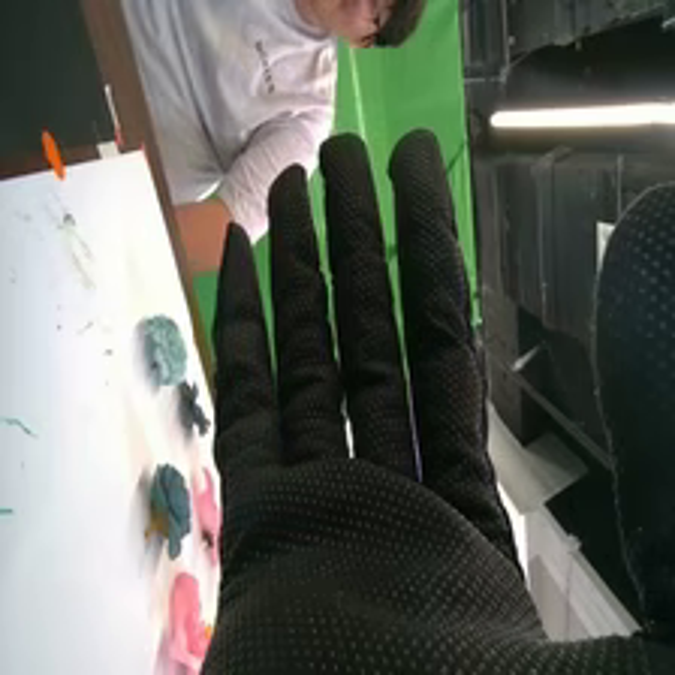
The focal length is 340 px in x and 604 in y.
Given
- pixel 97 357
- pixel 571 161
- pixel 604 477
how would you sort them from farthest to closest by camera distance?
pixel 604 477 → pixel 571 161 → pixel 97 357

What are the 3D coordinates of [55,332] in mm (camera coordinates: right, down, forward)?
(-178, -1, 210)

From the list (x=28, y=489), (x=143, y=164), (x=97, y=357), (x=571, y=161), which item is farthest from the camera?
(x=571, y=161)

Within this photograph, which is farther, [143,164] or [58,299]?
[143,164]

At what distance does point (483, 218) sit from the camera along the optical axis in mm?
2569

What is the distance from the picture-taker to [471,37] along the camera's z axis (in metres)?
2.406

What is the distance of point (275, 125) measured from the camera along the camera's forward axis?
2.115 feet

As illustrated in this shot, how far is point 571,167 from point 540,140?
23.8 cm

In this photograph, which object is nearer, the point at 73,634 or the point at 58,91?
the point at 73,634

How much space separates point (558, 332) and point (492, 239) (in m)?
0.578

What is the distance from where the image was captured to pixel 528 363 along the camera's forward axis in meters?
2.537

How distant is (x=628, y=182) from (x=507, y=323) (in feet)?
3.452

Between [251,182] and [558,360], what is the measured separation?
237.1 centimetres

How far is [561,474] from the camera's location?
8.357 feet

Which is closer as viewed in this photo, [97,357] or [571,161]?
[97,357]

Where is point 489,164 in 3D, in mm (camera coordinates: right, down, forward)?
(1067, -690, 2430)

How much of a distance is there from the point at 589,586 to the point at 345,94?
87.24 inches

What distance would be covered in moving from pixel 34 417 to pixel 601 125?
2.151 meters

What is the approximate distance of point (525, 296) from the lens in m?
2.346

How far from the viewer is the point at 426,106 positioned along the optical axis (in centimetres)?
136.2

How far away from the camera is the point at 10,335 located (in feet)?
0.586

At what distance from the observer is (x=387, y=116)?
1358 millimetres

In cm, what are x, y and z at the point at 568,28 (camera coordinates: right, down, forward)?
(122.9, -93.3, 182.4)
